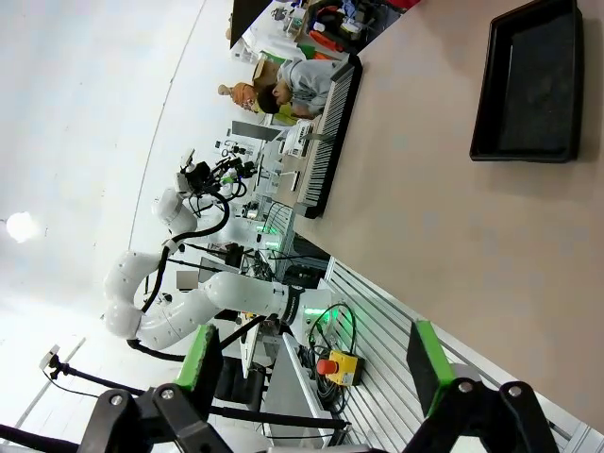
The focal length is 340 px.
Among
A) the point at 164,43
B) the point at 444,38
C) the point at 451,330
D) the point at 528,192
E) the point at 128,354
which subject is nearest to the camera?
the point at 528,192

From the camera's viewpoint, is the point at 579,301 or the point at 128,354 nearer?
the point at 579,301

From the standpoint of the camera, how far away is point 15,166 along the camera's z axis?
395.3 cm

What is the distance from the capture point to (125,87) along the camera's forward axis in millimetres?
4271

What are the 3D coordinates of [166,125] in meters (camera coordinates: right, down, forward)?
(-2.038, -1.632, 4.582)

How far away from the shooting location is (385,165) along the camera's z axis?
608mm

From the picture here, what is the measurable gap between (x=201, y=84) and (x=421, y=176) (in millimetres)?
4933

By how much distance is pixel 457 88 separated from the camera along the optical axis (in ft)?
1.385

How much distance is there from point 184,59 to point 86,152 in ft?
6.697

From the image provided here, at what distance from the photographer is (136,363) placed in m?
3.464

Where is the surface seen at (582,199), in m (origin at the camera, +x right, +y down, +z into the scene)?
(0.228, -0.029, 0.211)

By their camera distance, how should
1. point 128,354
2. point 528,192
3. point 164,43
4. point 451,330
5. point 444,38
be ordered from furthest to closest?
point 164,43, point 128,354, point 444,38, point 451,330, point 528,192

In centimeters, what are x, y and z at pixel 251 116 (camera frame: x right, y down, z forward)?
(-79.1, -178.5, 486.8)

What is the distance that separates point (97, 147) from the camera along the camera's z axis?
435.2 cm

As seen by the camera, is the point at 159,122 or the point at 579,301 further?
the point at 159,122

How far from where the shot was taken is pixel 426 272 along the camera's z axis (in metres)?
0.417

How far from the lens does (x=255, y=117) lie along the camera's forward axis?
488.9 cm

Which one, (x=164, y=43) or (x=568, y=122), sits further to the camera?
(x=164, y=43)

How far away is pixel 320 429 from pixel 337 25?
4.305m

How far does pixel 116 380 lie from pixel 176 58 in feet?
14.526

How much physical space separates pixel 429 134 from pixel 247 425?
10.902 ft

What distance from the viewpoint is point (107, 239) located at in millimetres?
4646

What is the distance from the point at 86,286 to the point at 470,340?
5.768 meters
